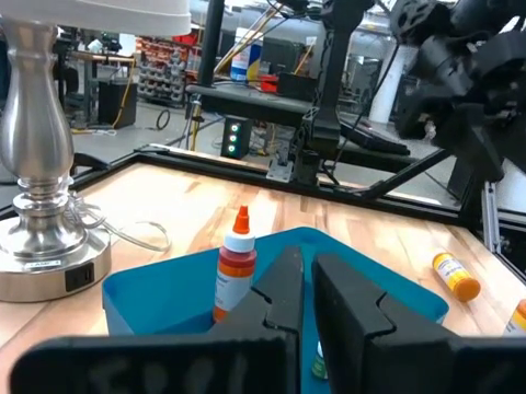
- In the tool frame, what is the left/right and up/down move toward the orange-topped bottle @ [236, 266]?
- Shift 5.1 centimeters left and 11.3 centimeters down.
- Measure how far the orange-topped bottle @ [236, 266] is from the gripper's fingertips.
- Around 22.7 centimeters to the orange-topped bottle @ [236, 266].
